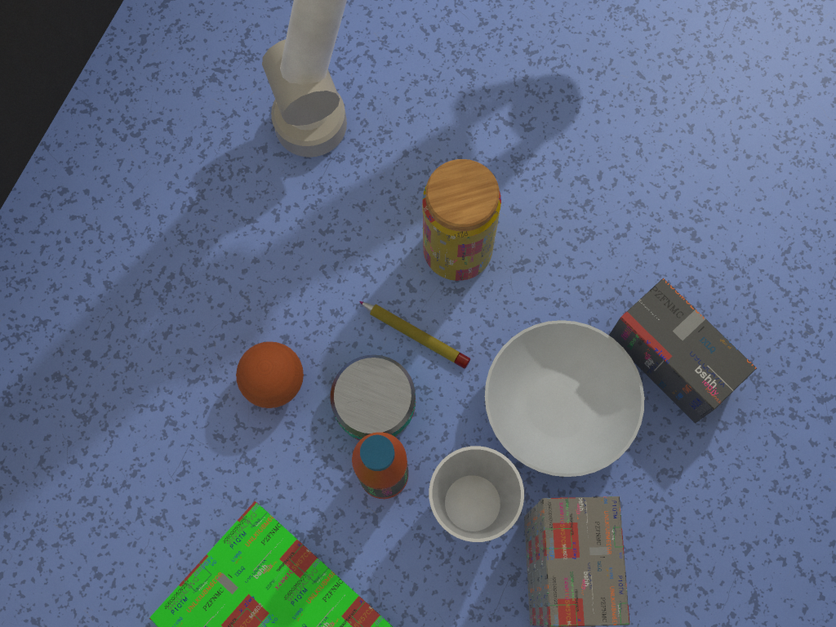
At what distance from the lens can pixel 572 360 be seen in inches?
40.67

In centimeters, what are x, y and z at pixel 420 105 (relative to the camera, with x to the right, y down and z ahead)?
(0.3, -23.3, 112.9)

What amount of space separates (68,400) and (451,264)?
41.8 cm

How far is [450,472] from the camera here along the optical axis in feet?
3.168

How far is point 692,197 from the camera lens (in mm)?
1094

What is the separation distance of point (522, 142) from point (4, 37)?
1.780 ft

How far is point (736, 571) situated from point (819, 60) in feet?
1.900

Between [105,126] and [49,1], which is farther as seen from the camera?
[105,126]

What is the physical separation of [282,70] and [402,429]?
376 millimetres

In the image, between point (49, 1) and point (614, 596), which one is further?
point (49, 1)

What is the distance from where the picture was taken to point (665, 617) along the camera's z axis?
96.9cm

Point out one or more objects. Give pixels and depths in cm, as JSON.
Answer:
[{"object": "can", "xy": [373, 397], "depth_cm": 99.8}, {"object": "cup", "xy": [476, 494], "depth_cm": 100.0}]

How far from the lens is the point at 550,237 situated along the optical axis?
1082 millimetres

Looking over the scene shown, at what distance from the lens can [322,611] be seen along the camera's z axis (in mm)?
959

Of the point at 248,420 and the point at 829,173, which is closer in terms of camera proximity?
the point at 248,420

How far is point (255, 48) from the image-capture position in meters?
1.152

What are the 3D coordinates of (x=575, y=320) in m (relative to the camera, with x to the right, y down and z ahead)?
(0.166, 0.007, 1.055)

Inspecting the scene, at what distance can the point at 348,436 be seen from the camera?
3.353ft
